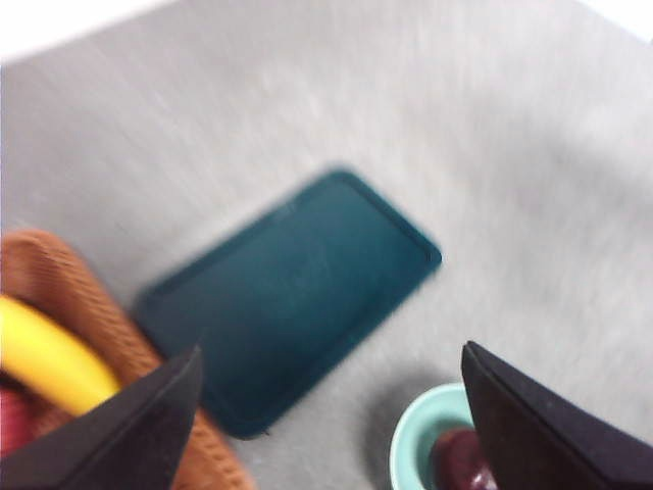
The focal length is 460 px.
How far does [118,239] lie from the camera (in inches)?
17.24

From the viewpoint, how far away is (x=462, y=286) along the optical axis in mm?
460

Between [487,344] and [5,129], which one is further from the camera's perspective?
[5,129]

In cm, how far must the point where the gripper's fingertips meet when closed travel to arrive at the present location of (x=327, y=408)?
28.1

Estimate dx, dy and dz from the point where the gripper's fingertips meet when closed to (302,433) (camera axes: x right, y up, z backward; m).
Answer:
(-0.026, -0.121, -0.249)

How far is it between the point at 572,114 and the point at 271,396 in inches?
20.66

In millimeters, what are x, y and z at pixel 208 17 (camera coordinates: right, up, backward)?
(-166, 301, -614)

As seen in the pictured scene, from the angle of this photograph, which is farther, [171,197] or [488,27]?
[488,27]

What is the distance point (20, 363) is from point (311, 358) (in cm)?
21.2

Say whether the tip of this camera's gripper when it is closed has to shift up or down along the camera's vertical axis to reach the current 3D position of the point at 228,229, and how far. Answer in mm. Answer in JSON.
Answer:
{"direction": "up", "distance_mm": 46}

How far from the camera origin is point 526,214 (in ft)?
1.697

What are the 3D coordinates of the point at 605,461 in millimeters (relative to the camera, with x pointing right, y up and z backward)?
(41, -33, -71)

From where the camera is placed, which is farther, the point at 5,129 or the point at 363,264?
the point at 5,129

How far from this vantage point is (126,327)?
33.5cm

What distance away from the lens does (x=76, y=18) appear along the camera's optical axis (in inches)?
22.32

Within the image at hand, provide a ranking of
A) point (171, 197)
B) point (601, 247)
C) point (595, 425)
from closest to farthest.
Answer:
point (595, 425)
point (171, 197)
point (601, 247)

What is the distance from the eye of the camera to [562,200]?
535 millimetres

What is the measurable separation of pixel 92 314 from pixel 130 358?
4.8 cm

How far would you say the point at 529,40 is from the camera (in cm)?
68.2

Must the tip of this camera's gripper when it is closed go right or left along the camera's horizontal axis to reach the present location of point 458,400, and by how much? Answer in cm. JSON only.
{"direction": "right", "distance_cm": 10.1}

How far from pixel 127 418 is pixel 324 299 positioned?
0.345 metres

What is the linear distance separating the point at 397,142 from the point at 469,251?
15.9 centimetres

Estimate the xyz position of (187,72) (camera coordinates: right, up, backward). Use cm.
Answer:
(-17.7, 20.8, -56.0)

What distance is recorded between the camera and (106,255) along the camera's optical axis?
42.8 centimetres

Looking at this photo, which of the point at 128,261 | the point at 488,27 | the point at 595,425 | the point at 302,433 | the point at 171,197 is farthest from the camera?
the point at 488,27

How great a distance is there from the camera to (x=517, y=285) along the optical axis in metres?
0.468

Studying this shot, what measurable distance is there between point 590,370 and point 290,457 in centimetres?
28.4
